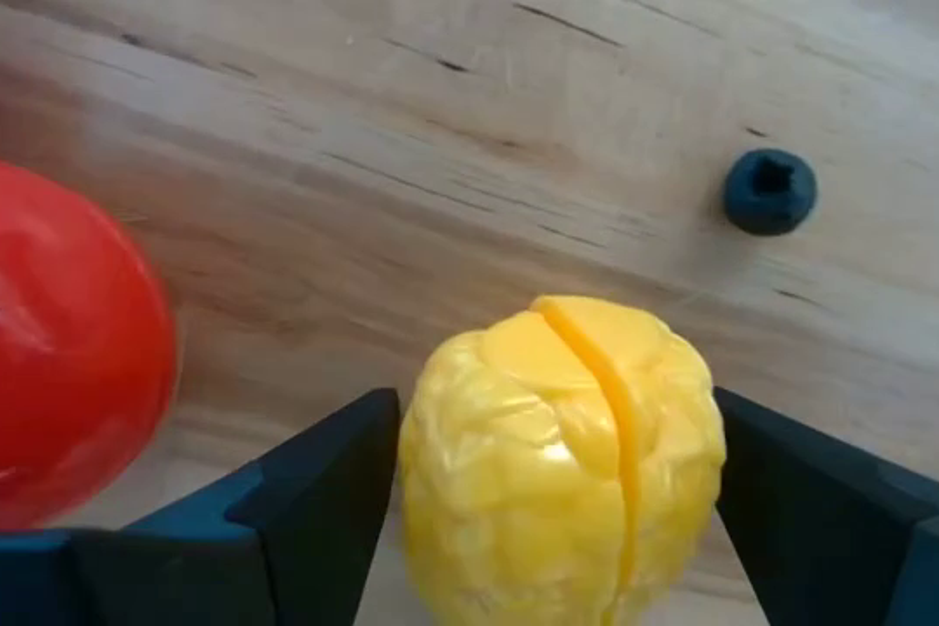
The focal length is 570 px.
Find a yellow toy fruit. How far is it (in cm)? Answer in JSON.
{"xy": [562, 451], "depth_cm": 7.6}
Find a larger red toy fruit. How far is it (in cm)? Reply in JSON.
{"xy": [28, 331], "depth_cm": 6.4}
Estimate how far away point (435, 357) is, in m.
0.089
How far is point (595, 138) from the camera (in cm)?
10.2
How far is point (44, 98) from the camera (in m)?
0.091
